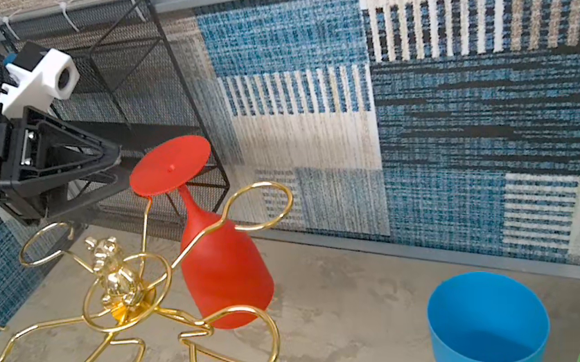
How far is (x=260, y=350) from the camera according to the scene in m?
0.60

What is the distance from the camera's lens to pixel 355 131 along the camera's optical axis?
0.64 m

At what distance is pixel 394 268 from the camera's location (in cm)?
65.6

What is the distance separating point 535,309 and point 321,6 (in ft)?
1.16

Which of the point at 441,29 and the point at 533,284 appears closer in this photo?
the point at 441,29

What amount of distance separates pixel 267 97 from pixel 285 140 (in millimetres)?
67

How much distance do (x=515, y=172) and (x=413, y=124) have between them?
0.12 meters

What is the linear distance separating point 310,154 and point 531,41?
28.7 centimetres

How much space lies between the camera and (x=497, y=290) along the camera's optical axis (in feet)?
1.38

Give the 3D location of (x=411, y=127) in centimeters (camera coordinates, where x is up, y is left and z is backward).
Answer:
(5.9, -14.1, -60.6)

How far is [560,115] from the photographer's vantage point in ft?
1.76

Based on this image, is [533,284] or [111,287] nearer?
[111,287]

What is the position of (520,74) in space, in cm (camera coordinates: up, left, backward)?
(10.0, -22.7, -52.5)

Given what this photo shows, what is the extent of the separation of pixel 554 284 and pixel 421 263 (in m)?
0.14

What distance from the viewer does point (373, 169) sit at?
662 mm

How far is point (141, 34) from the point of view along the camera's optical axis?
0.60 metres

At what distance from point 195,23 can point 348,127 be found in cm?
23.9

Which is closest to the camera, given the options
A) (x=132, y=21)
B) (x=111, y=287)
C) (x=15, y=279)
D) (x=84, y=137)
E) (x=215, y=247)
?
(x=111, y=287)

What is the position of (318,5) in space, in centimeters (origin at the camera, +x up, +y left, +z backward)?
(18.4, -2.6, -54.9)

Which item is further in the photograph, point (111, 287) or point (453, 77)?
point (453, 77)

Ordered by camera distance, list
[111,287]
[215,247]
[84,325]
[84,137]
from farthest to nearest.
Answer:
[84,325], [215,247], [84,137], [111,287]

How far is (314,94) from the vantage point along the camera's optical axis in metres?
0.62

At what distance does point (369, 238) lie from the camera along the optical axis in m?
0.74
